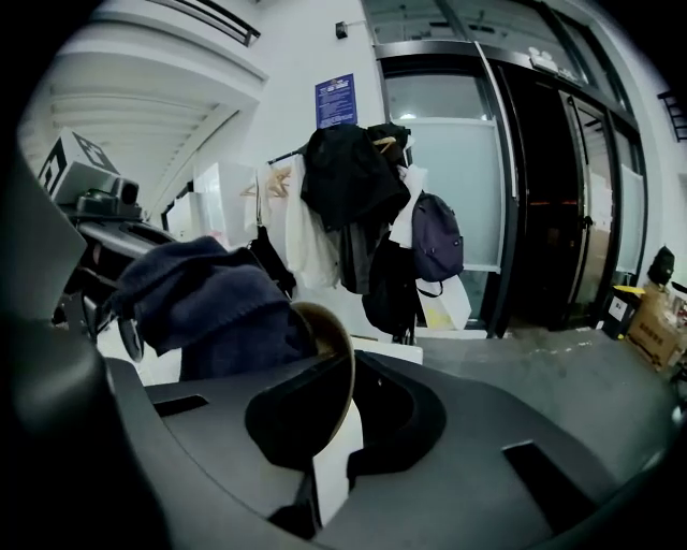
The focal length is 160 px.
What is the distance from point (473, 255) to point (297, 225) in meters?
1.320

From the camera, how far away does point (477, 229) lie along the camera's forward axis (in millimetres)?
1069

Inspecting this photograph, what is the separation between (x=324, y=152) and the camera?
1.988 feet

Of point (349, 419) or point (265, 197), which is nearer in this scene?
point (349, 419)

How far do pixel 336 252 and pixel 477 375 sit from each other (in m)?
1.348

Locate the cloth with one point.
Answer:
[204, 305]

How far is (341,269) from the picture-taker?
78.7 centimetres

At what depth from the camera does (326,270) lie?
91.6cm

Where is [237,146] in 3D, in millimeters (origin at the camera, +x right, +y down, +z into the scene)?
(-1066, -1191, 1110)

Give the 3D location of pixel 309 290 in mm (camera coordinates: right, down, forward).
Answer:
(-353, 150, 1354)

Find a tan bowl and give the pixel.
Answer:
(331, 349)

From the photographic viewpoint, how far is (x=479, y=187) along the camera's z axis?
3.159 feet

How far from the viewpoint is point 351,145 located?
1.883 feet

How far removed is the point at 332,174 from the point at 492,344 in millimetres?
1774

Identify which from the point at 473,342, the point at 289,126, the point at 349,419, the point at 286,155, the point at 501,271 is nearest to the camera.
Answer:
the point at 349,419

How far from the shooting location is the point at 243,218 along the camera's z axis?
1.111m

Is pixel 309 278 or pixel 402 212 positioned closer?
pixel 402 212

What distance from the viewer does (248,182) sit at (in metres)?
1.095

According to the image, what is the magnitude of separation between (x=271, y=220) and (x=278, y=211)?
155 mm
